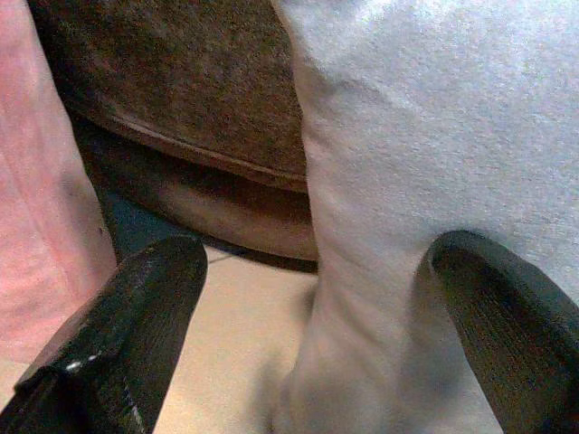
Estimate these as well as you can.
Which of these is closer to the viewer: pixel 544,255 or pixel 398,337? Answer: Pixel 544,255
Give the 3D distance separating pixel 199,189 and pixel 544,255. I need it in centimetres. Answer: About 27.9 cm
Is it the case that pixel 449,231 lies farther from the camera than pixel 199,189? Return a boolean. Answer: False
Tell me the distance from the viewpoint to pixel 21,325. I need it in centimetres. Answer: About 27.0 cm
